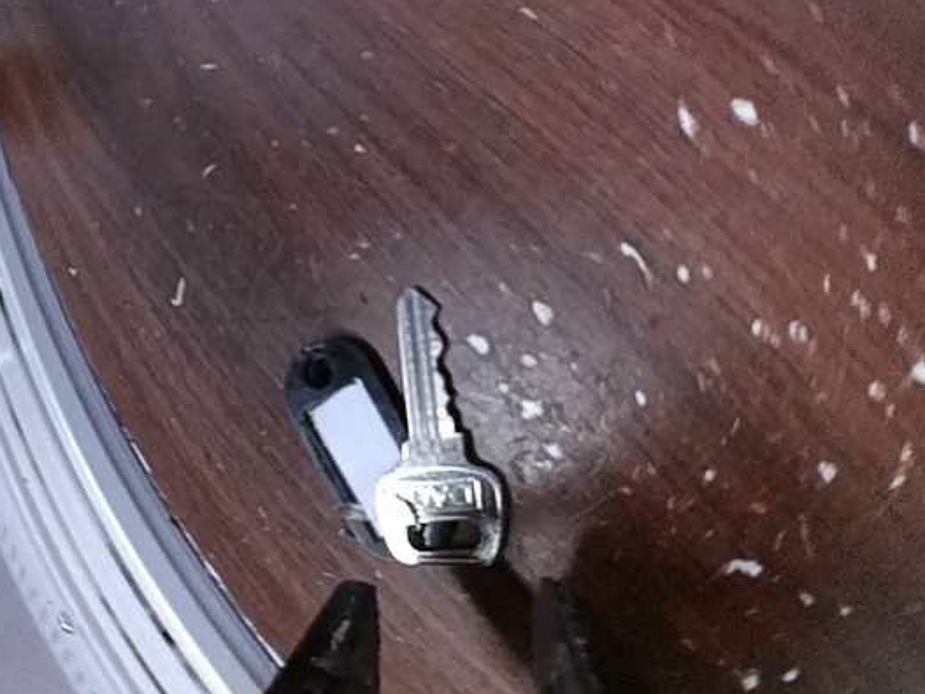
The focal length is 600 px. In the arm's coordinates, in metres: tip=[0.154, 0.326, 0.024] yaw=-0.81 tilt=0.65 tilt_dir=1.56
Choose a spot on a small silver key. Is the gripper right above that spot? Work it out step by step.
Small silver key: pixel (441, 503)
Going straight down, the gripper lands at: (492, 574)
Offset right in the picture ≈ -0.009 m
Offset up in the picture ≈ 0.015 m
Picture right, in the arm's axes = (cos(yaw), sin(yaw)) = (cos(-0.81), sin(-0.81)) = (0.689, -0.724)
Picture up, in the arm's axes = (-sin(yaw), cos(yaw)) = (0.724, 0.689)
Move = offset right × picture right + offset up × picture up = -0.009 × (0.689, -0.724) + 0.015 × (0.724, 0.689) = (0.005, 0.017) m
Goal = tip + move = (0.154, 0.326) + (0.005, 0.017) = (0.159, 0.343) m
Distance to move = √(0.005² + 0.017²) = 0.018 m
Lined up (within 0.02 m)? 0.018 < 0.02, so yes
